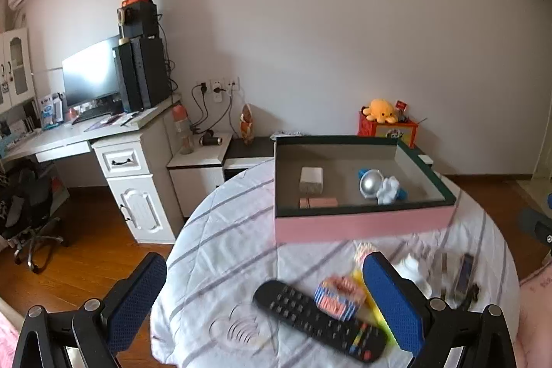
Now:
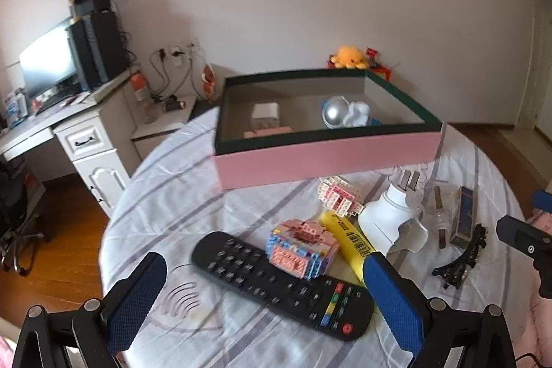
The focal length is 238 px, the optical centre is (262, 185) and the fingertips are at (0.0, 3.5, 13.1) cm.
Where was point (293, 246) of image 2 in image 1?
[336, 296]
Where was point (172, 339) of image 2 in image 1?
[234, 359]
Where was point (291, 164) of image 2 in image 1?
[333, 229]
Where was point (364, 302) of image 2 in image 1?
[380, 338]
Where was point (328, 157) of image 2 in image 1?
[362, 224]
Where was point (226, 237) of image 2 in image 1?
[282, 284]
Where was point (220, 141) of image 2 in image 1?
[279, 207]
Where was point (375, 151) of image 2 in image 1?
[400, 221]
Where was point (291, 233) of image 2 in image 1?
[334, 286]
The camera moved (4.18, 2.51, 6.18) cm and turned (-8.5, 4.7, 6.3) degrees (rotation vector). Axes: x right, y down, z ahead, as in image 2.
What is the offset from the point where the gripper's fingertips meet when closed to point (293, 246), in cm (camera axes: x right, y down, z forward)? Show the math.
Same point in image 1: (336, 296)
Lens distortion: too large to triangulate
Depth by eye: about 15.8 cm
Right of the camera: about 2.1 cm
Down from the camera: about 4.2 cm
Offset = (right, down, depth) - fingertips = (2.1, 4.2, 15.8) - (0.0, 3.5, 13.1) = (2.1, 0.7, 2.7) cm
If I closed now, would that point be between the fingertips? no
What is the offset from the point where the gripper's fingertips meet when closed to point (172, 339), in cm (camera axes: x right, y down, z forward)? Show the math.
Same point in image 1: (234, 359)
Lens distortion: too large to triangulate
Depth by eye: about 14.0 cm
Right of the camera: about -6.7 cm
Down from the camera: about 11.4 cm
Offset = (right, down, depth) - fingertips = (-6.7, 11.4, 14.0) - (0.0, 3.5, 13.1) = (-6.7, 7.9, 0.9) cm
If I closed now, would that point be between the fingertips? no
